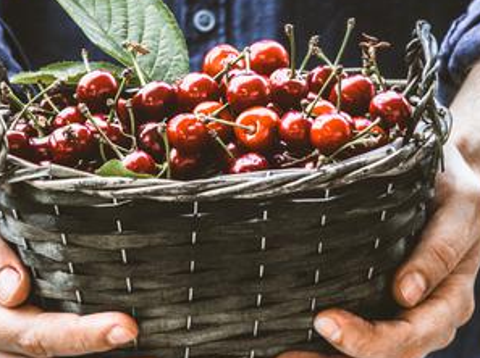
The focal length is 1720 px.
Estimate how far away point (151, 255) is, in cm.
91.1
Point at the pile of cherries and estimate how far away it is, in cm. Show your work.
Location: (214, 118)
Endpoints: (7, 134), (411, 105)
Size in pixels = sqrt((411 - 7)^2 + (134 - 105)^2) = 405 px
Real size ≈ 22.4 cm
Depth = focal length * real size / size in pixels = 1720 * 22.4 / 405 = 95.1 cm
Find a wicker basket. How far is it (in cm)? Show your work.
Location: (218, 236)
Endpoints: (12, 242), (422, 223)
Size in pixels = sqrt((422 - 12)^2 + (242 - 223)^2) = 410 px
Real size ≈ 22.1 cm
Depth = focal length * real size / size in pixels = 1720 * 22.1 / 410 = 92.7 cm
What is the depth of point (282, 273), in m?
0.932
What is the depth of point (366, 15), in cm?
125.6
